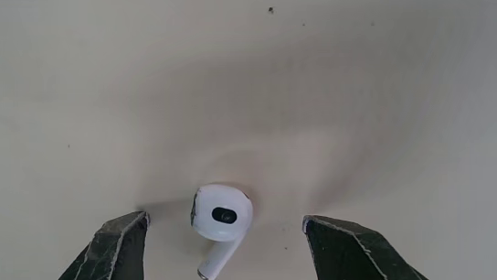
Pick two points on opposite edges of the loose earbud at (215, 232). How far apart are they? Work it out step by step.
Real size ~ 1.4 cm
Edge pixels: (198, 232), (247, 232)
Apparent size = 247 - 198 = 49 px
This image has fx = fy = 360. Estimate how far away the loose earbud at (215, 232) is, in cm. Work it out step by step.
Depth = focal length * real size / apparent size = 360 * 1.4 / 49 = 10.3 cm
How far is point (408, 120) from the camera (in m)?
0.094
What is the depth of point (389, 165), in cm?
10.1
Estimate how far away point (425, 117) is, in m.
0.094
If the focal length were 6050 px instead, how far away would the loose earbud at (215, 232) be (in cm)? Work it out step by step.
Depth = focal length * real size / apparent size = 6050 * 1.4 / 49 = 172.9 cm
